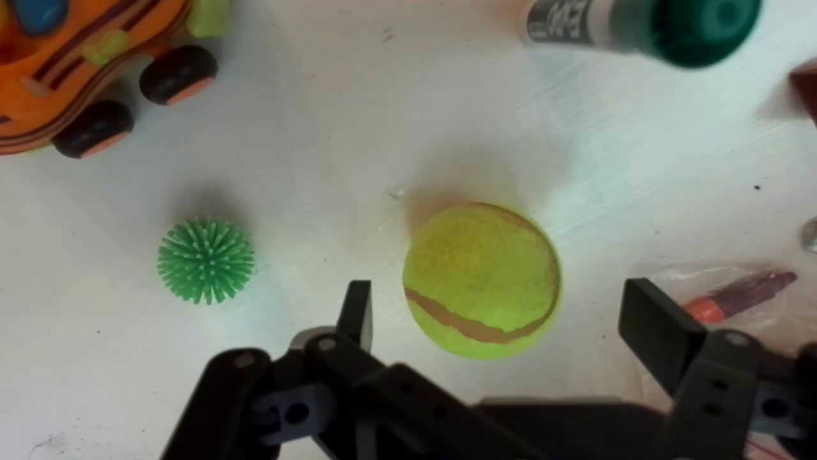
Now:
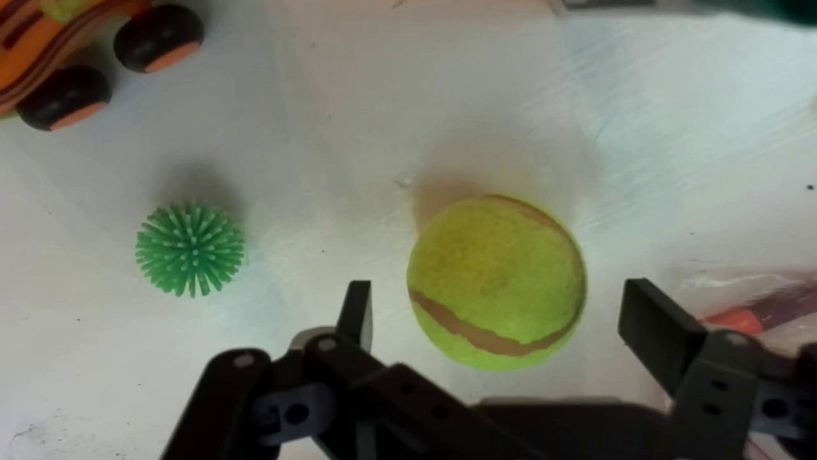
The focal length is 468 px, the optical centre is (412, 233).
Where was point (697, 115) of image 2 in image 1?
[652, 128]
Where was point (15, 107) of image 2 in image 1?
[51, 139]
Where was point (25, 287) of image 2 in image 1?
[49, 302]
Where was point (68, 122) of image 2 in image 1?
[97, 150]
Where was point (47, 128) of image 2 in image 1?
[78, 156]
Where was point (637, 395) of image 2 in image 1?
[620, 386]
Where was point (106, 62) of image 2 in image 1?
[131, 96]
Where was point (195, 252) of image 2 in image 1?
[212, 262]
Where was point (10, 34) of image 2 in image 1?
[56, 77]
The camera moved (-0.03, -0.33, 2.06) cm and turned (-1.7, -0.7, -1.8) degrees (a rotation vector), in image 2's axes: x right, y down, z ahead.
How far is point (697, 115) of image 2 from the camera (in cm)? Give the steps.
In image 1: (652, 128)
Lens distortion: small
Corrected for the turn = (652, 128) rotated by (1.7, 0.7, 1.8) degrees = (664, 120)
Parallax in x = 664 − 697 = -33 px
Pixels from centre = 664 − 412 = 252 px
Depth = (focal length × move right − pixels from centre × move ahead) / parallax = (468 × (-0.03) − 252 × 2.06) / (-33) = (-14.04 − 519.12) / (-33) = -533.16 / (-33) = 16.2 cm
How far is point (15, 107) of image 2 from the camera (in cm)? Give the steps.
In image 1: (51, 139)
Lens distortion: small
Corrected for the turn = (51, 139) rotated by (1.7, 0.7, 1.8) degrees = (61, 114)
Parallax in x = 61 − 15 = 46 px
Pixels from centre = 61 − 412 = -351 px
Depth = (focal length × move right − pixels from centre × move ahead) / parallax = (468 × (-0.03) − (-351) × 2.06) / 46 = (-14.04 − (-723.06)) / 46 = 709.02 / 46 = 15.4 cm
